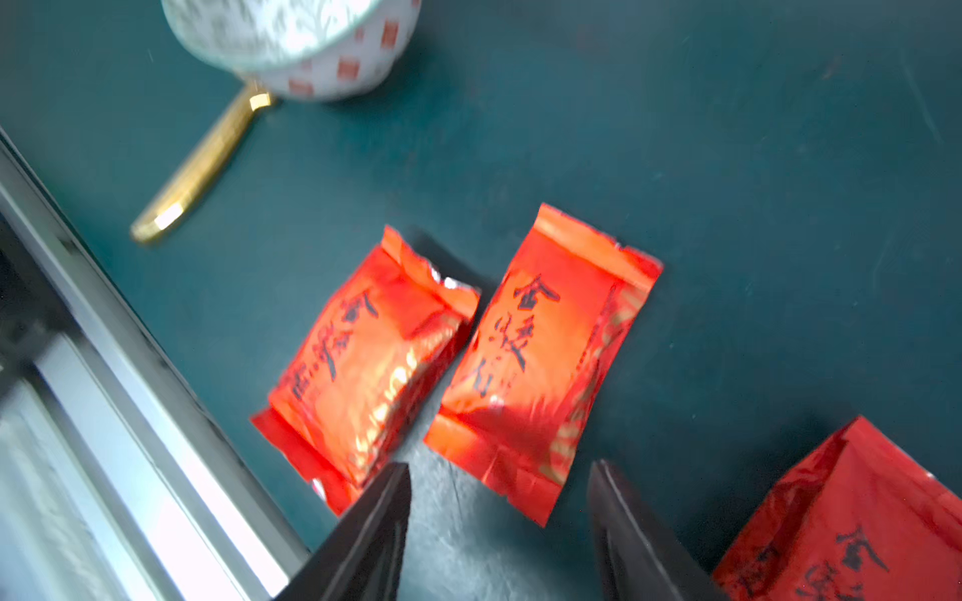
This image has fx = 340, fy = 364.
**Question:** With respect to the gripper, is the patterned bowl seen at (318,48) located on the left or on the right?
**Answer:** Left

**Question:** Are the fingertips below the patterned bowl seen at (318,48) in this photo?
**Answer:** Yes

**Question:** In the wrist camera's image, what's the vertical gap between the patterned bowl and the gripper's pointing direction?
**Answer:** 0.109 meters up

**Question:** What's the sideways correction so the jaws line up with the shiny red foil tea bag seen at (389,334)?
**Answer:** 0.040 meters left

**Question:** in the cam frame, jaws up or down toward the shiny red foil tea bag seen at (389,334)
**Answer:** Up

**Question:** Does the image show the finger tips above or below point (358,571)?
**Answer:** Above

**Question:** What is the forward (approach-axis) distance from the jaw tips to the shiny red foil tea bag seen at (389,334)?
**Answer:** 0.050 meters

